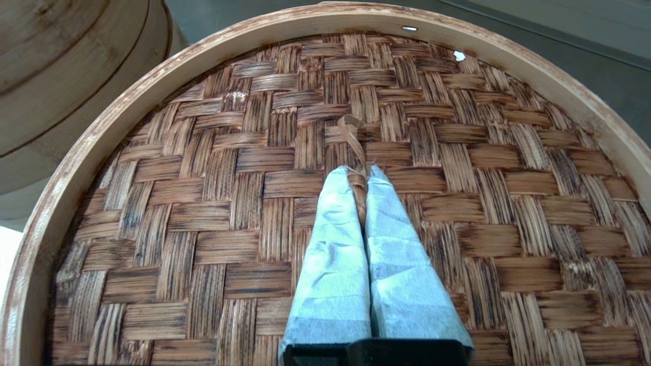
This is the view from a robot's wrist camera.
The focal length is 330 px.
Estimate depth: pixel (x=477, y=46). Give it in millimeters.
Roughly 187 millimeters.
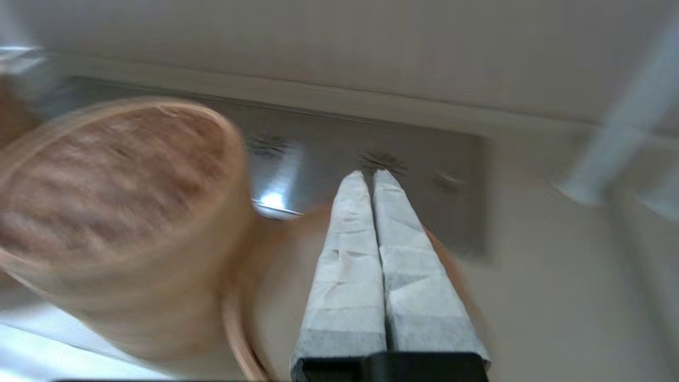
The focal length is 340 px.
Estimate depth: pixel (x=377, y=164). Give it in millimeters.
Roughly 715 millimeters.
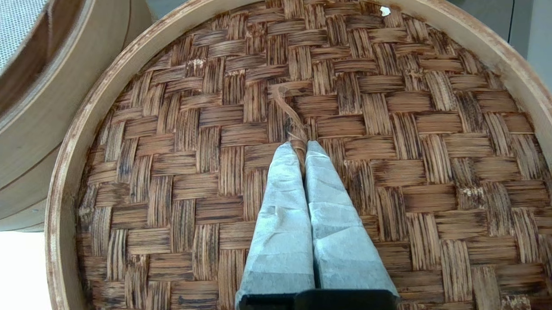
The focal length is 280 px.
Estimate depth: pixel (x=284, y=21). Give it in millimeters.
Roughly 178 millimeters.
